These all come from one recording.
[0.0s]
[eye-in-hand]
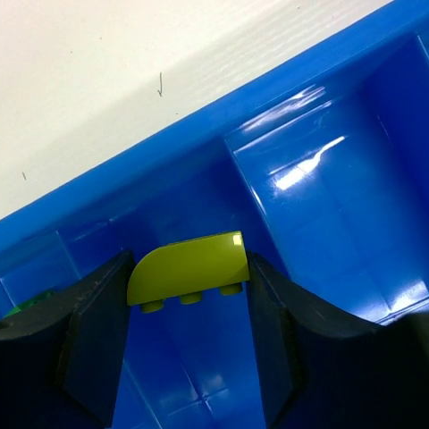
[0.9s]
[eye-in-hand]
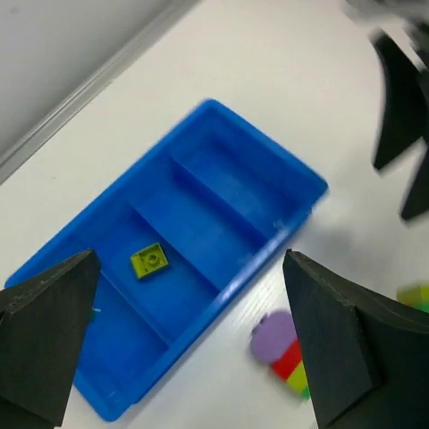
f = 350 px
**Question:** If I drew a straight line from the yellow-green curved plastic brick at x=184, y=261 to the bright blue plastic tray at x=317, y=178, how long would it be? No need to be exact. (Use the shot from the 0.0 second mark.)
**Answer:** approx. 0.10 m

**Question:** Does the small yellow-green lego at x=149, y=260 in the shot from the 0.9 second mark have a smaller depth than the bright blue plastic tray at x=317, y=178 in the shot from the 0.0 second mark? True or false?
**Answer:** false

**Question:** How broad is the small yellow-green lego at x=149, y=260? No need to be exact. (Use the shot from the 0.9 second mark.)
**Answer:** approx. 0.04 m

